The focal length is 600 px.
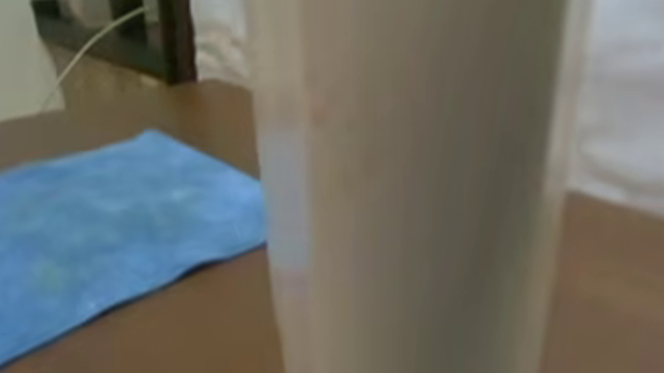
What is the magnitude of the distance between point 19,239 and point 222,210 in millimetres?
154

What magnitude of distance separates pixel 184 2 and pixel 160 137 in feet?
1.075

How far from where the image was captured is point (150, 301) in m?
0.409

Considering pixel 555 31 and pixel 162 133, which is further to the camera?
pixel 162 133

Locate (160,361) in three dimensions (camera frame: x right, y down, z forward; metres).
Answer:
(-0.096, 0.100, 0.353)

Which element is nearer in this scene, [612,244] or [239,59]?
[612,244]

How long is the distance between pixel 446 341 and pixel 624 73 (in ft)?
1.576

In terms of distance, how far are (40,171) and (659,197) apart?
57.5 cm

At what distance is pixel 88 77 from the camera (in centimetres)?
137.0

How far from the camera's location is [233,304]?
15.76 inches

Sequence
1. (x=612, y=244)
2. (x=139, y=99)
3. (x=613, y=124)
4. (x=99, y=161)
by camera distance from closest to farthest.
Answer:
(x=612, y=244) < (x=613, y=124) < (x=99, y=161) < (x=139, y=99)

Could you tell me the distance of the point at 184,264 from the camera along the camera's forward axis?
1.452ft

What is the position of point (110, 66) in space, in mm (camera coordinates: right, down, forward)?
(-442, -242, 1264)

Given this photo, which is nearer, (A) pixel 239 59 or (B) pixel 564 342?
(B) pixel 564 342

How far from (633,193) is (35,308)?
1.510 feet

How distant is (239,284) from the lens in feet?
1.378

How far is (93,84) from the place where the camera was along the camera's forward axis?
1.355m

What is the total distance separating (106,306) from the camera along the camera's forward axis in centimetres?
40.0

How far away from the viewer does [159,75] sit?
1.101m

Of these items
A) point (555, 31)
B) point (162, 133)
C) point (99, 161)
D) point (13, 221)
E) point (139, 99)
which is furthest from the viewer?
point (139, 99)

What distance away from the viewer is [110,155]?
0.651 metres

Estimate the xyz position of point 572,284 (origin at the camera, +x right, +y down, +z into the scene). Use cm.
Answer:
(16.5, 6.8, 39.2)

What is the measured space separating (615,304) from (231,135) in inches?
18.24
